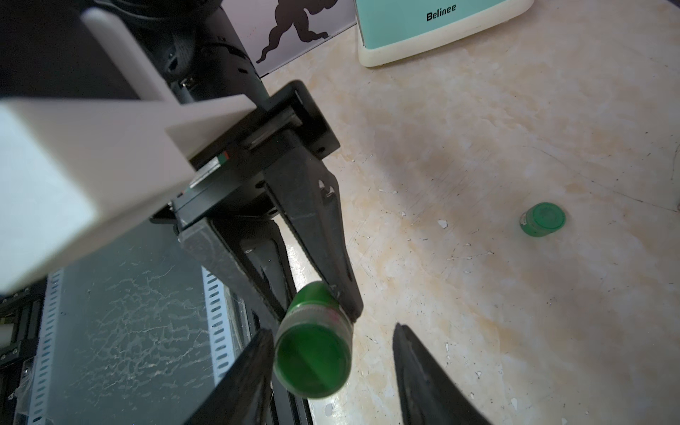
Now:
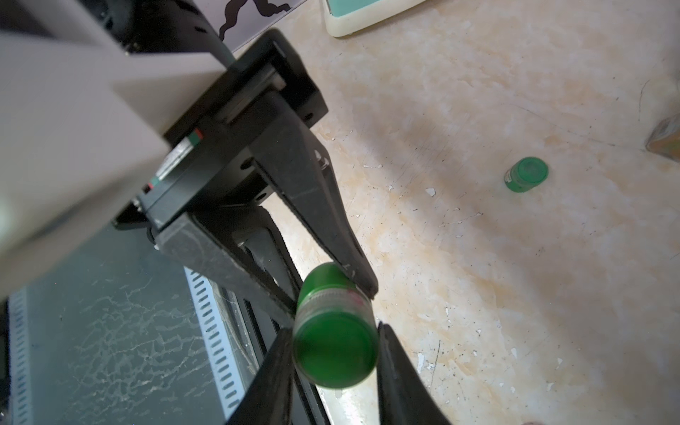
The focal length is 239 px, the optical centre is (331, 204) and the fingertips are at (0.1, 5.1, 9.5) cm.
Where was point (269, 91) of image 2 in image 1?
[286, 129]
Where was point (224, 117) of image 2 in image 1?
[248, 144]
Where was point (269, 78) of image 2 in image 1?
[289, 117]
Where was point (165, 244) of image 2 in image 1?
[185, 241]
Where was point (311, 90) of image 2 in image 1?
[323, 129]
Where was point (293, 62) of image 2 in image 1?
[309, 108]
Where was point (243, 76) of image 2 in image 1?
[267, 114]
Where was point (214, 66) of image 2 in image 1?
[247, 104]
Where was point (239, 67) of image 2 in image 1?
[265, 107]
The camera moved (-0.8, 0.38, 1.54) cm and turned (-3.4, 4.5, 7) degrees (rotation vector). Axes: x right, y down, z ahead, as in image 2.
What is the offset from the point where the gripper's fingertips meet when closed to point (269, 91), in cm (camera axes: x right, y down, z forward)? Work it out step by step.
In image 1: (286, 129)
Lens distortion: small
Corrected for the turn = (286, 129) rotated by (3.4, -4.5, -7) degrees = (255, 119)
Shift in y = 119 − 91 = 28 px
Pixels from centre = 119 − 204 = -85 px
Depth = (focal length × move down − pixels from centre × move ahead) / shift = (239 × 0.38 − (-85) × 1.54) / 28 = (90.82 − (-130.9)) / 28 = 221.72 / 28 = 7.9 cm
Right of the camera ≈ -2.1 cm
Down from the camera ≈ -3.5 cm
From the fingertips = (right, down, depth) − fingertips = (-2.1, -3.5, 7.9) − (0.1, 5.1, 9.5) = (-2.2, -8.6, -1.6) cm
Is that point where the fingertips would close? no
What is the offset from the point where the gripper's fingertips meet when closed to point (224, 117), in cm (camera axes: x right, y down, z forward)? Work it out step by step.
In image 1: (248, 144)
Lens distortion: small
Corrected for the turn = (248, 144) rotated by (3.4, -4.5, -7) degrees = (217, 139)
Shift in y = 139 − 117 = 22 px
Pixels from centre = 139 − 204 = -65 px
Depth = (focal length × move down − pixels from centre × move ahead) / shift = (239 × 0.38 − (-65) × 1.54) / 22 = (90.82 − (-100.1)) / 22 = 190.92 / 22 = 8.7 cm
Right of the camera ≈ -3.9 cm
Down from the camera ≈ -2.9 cm
From the fingertips = (right, down, depth) − fingertips = (-3.9, -2.9, 8.7) − (0.1, 5.1, 9.5) = (-4.0, -8.0, -0.8) cm
Is that point where the fingertips would close? no
